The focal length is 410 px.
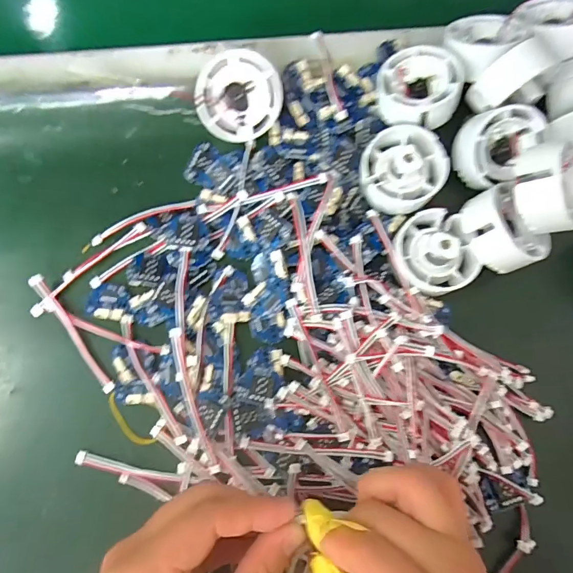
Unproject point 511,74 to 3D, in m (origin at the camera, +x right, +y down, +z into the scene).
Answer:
(0.148, -0.139, 0.269)

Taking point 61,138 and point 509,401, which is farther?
point 61,138

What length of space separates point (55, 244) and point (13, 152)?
0.078 meters

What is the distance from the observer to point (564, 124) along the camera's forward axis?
26.2cm

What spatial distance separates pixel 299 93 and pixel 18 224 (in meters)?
0.221

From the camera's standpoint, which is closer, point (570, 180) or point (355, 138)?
point (570, 180)

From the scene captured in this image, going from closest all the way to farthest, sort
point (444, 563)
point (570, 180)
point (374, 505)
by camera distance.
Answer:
point (444, 563) < point (374, 505) < point (570, 180)

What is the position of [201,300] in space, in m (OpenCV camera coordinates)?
(-0.055, 0.009, 0.264)

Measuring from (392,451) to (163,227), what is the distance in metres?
0.204

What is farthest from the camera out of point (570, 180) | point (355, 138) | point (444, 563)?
point (355, 138)

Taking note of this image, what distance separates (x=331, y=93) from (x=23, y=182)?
0.762 feet

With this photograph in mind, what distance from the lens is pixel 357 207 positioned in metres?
0.277

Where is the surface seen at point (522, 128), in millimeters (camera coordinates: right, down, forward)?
(156, -104, 270)

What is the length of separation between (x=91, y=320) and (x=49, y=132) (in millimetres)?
144

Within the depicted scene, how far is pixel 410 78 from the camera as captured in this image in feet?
0.937

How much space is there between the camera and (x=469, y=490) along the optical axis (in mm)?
243

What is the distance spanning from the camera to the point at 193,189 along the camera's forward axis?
291 millimetres

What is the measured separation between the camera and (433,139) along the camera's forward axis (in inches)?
10.73

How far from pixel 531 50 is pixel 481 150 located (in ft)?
0.230

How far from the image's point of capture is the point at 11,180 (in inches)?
11.65

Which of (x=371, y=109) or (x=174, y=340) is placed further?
(x=371, y=109)

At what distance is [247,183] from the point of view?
0.285 meters

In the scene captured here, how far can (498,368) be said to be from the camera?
25.7 cm
